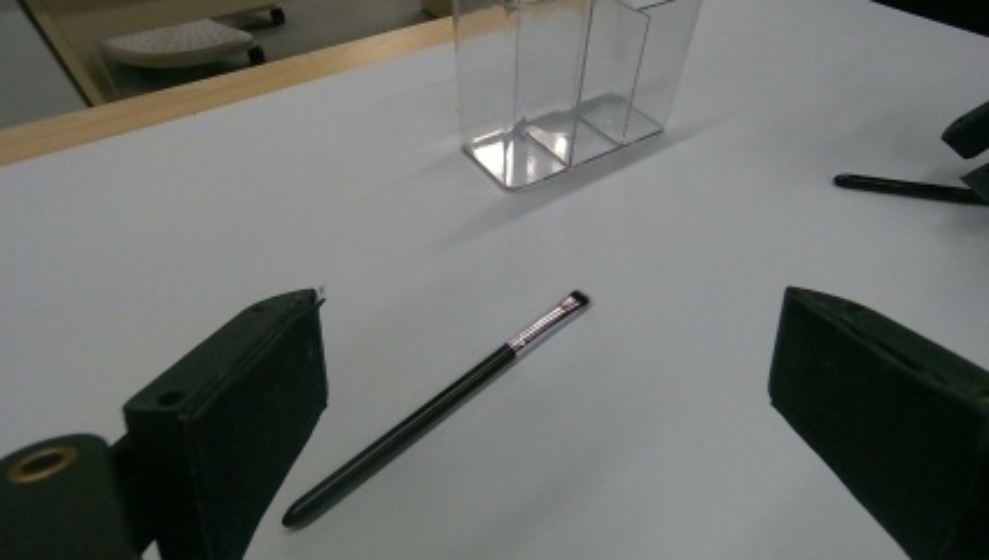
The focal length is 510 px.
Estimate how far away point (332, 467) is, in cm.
18.2
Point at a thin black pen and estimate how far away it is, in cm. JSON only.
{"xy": [351, 474], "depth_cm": 17.7}
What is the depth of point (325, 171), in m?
0.303
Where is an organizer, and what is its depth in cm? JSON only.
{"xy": [567, 64], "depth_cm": 24.8}
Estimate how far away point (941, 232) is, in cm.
27.0
